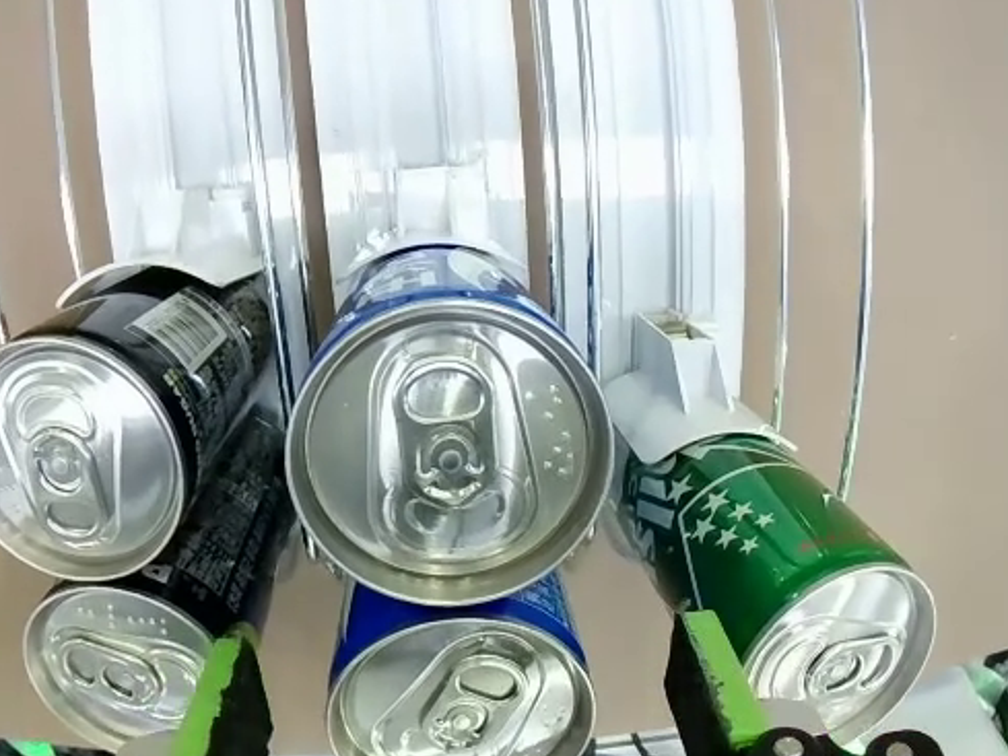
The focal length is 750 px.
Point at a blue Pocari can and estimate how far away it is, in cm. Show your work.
Position in the image: (458, 705)
Endpoints: (329, 701), (591, 688)
Apparent size = sqrt((591 - 329)^2 + (701 - 688)^2) = 262 px
Real size ≈ 4.8 cm
Depth = focal length * real size / apparent size = 750 * 4.8 / 262 = 13.7 cm
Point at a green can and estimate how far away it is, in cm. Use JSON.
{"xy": [743, 536], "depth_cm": 14.8}
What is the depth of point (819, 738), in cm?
9.5
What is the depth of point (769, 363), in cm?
25.4
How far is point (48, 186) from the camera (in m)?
0.232
